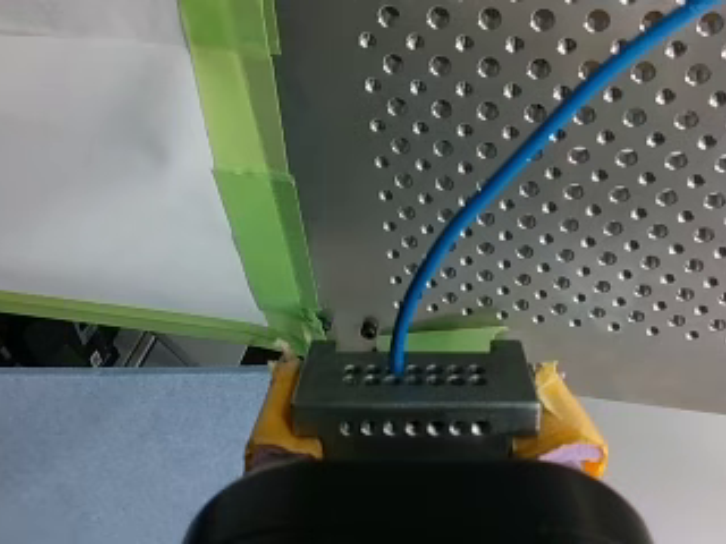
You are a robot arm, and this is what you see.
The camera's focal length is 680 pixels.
### Is pixel 264,130 nearer to the camera than pixel 382,286, or the other way round?
Pixel 264,130.

### I need to know: is pixel 128,71 nearer the camera than pixel 581,26 is?
Nope.

### depth of pixel 581,64
(Unit: metres)
About 0.270 m.

### I'd like to know the distance between pixel 264,130 and pixel 581,26. (Unit: metres)
About 0.152 m.

### Could you work out the distance between pixel 123,166 and pixel 382,286? (Unit: metres)
About 0.154 m.

